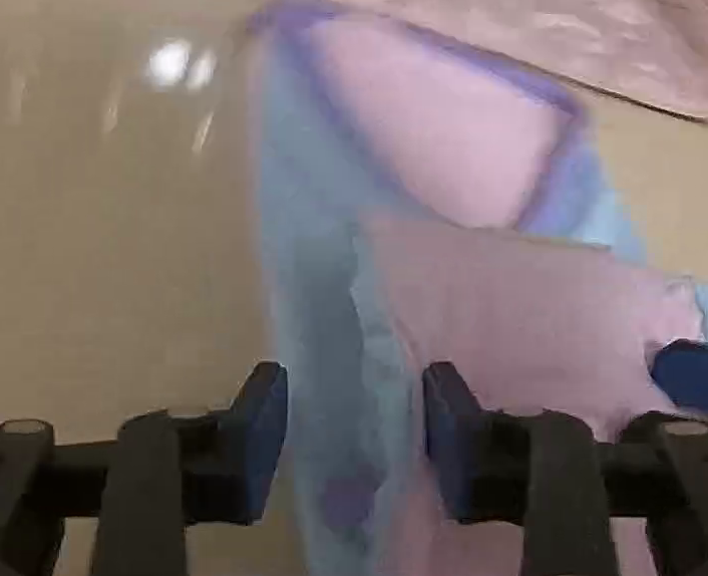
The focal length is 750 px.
How far is the spot at pixel (439, 260) from me, looking through this camera? Use a full sentence. The spot at pixel (439, 260) appears at a camera distance of 20.1 cm.
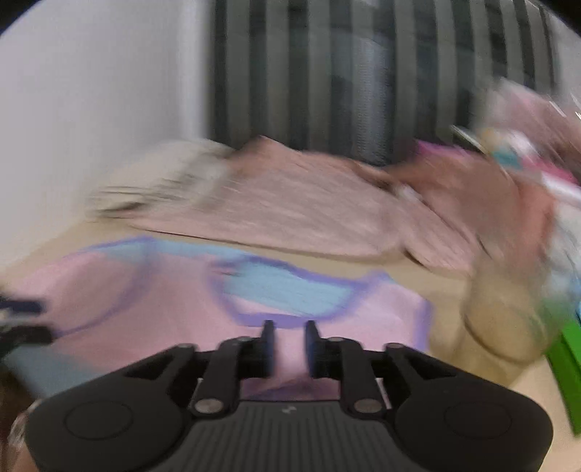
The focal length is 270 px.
How far is the spot at pixel (64, 249) from me, looking through this camera? Use a full sentence. The spot at pixel (64, 249) appears at a camera distance of 38.5 cm.
